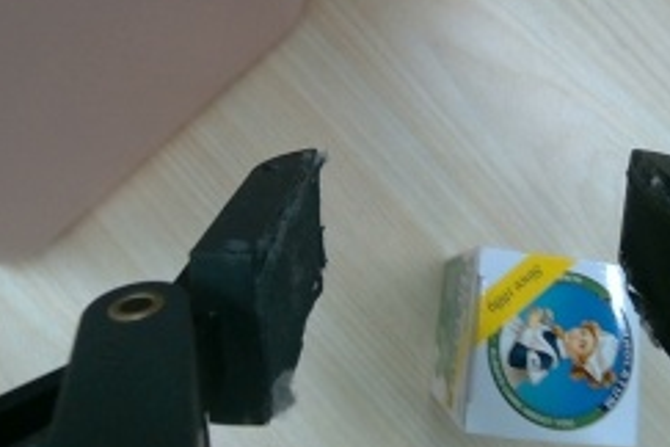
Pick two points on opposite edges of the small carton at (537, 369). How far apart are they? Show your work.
Real span ≈ 4.4 cm
Endpoints: (532, 437), (547, 256)
Span in pixels = sqrt((547 - 532)^2 + (437 - 256)^2) = 182 px
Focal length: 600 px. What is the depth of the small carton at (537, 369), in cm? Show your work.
Distance = focal length * real span / span in pixels = 600 * 4.4 / 182 = 14.5 cm
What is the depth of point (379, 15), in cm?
23.3
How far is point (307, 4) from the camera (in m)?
0.230
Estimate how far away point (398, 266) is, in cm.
21.2
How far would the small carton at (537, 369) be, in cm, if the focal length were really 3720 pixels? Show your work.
Distance = focal length * real span / span in pixels = 3720 * 4.4 / 182 = 89.9 cm
